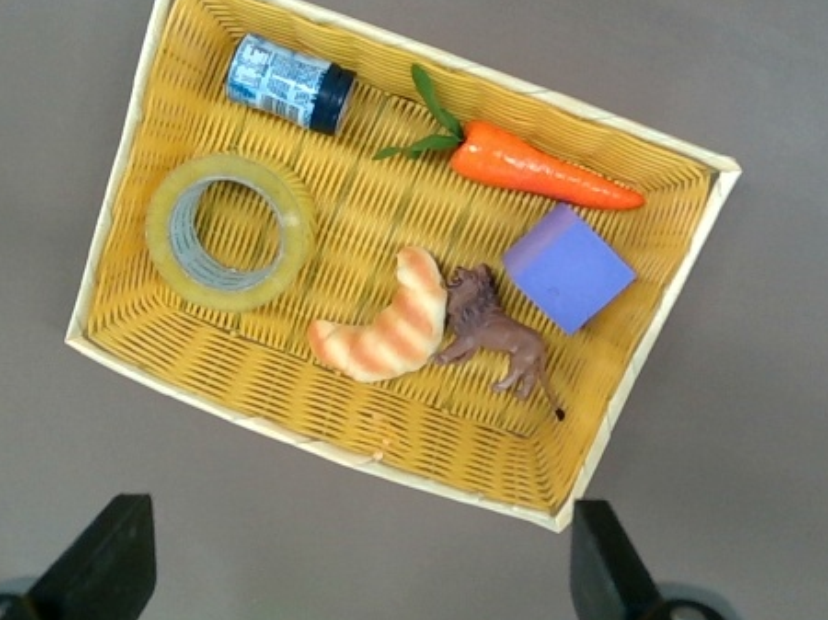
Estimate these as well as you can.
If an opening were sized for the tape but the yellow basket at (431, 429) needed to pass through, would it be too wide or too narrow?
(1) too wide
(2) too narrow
(2)
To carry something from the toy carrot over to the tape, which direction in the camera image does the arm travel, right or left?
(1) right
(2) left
(2)
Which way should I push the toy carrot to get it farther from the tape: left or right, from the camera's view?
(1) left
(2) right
(2)
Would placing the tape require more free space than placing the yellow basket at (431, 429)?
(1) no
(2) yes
(1)
